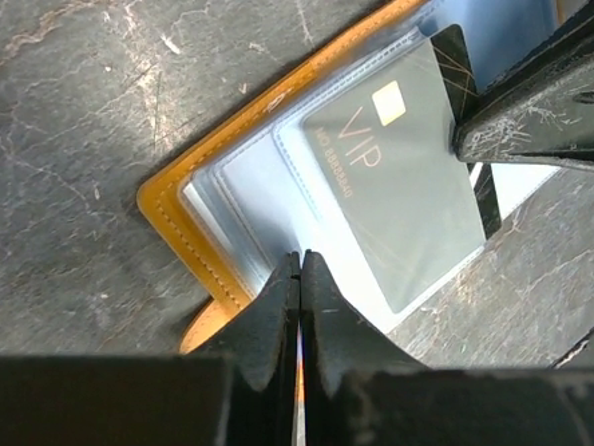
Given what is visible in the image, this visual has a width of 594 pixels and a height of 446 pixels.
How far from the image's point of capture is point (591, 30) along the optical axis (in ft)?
0.46

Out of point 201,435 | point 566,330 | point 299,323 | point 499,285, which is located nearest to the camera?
point 201,435

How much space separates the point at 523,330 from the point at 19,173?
242mm

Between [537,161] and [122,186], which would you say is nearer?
[122,186]

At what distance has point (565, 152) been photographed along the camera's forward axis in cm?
16.0

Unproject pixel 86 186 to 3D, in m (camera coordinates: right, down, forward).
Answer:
(-0.049, -0.008, 0.122)

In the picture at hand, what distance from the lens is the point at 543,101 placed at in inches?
5.79

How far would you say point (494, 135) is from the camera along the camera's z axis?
6.13 inches

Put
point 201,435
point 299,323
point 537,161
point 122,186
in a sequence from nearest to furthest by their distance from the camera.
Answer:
1. point 201,435
2. point 299,323
3. point 122,186
4. point 537,161

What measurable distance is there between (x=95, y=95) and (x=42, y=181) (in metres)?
0.02

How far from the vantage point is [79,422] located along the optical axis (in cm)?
3.2

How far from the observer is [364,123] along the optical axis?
5.78 inches

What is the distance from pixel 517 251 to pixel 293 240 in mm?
131

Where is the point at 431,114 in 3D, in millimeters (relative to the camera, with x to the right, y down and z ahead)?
(40, -33, 156)

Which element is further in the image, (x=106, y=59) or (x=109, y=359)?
(x=106, y=59)

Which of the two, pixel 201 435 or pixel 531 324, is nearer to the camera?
pixel 201 435

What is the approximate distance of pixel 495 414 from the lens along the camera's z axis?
0.104ft

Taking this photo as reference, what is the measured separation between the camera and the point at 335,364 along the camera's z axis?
7.6 cm

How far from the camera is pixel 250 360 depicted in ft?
0.26

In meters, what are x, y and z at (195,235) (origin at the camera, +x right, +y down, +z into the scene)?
(-0.027, 0.003, 0.139)

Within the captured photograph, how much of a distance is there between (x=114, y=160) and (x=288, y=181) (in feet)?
0.15

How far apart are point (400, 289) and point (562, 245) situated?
0.12 meters

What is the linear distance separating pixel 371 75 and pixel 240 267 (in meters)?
0.06
